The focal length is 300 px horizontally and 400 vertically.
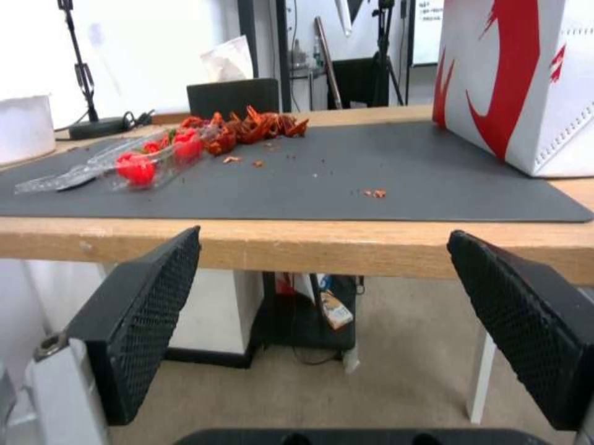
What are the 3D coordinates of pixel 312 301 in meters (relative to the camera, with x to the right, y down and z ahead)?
(0.065, 0.263, 1.365)

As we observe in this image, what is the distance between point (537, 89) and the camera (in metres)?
0.270

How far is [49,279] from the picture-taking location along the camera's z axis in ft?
4.198

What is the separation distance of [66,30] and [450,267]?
1184 mm

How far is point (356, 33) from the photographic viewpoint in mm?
2521

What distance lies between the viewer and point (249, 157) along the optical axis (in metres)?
0.450

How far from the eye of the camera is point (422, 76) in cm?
246.8

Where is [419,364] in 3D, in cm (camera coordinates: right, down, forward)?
(46.5, 40.2, 114.3)

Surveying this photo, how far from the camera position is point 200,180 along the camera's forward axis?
376mm

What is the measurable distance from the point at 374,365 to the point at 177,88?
100.7cm

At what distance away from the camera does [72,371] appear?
0.208ft

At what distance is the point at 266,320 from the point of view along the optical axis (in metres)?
1.295

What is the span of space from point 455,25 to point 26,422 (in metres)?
0.505

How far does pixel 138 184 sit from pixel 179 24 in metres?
0.628

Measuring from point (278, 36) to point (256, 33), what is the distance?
0.281 m

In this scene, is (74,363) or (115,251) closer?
(74,363)

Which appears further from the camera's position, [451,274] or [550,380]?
[451,274]

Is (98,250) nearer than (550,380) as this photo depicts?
No

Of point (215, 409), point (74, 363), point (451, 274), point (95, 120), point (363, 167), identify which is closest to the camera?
point (74, 363)

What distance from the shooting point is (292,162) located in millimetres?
410

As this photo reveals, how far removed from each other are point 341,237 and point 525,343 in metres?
0.150

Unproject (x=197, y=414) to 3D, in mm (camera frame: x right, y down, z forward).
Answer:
(-354, 504, 1059)

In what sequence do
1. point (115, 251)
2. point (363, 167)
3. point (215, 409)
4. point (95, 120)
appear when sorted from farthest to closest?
point (215, 409) → point (95, 120) → point (363, 167) → point (115, 251)
